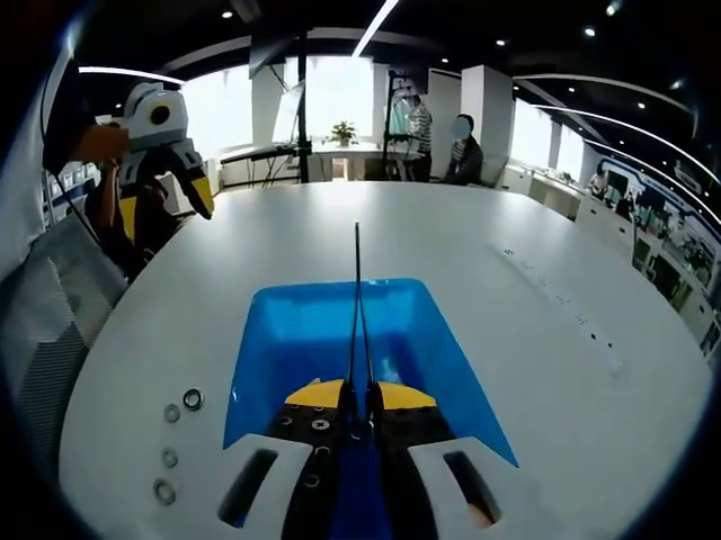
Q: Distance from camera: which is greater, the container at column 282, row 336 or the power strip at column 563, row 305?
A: the power strip
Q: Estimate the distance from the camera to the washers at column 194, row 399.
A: 12.6 cm
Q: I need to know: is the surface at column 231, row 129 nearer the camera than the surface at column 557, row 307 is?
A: nope
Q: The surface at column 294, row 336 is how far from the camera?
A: 17.8 cm
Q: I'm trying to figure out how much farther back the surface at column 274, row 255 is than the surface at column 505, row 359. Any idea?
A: 13.5 cm
